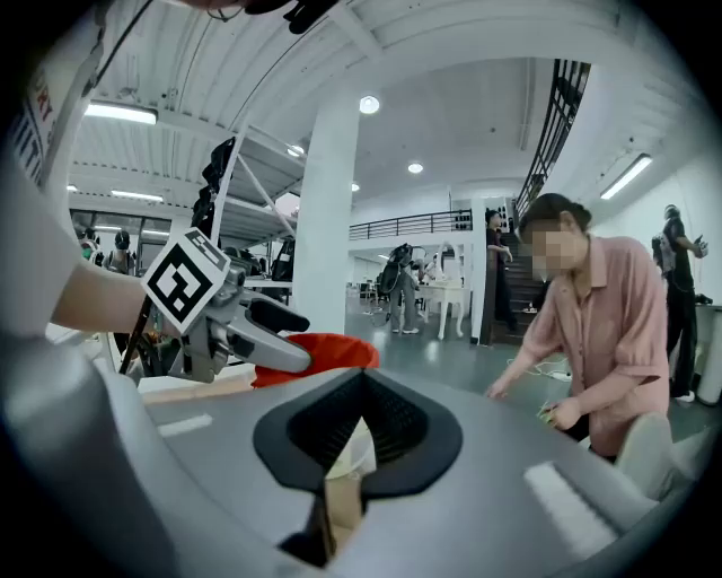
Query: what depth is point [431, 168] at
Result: 531.0 centimeters
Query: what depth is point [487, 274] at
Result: 194.8 centimeters
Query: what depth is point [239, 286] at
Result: 18.2 centimeters
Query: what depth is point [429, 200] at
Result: 615.1 centimeters
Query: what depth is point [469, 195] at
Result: 573.7 centimeters
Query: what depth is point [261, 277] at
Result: 120.7 centimeters
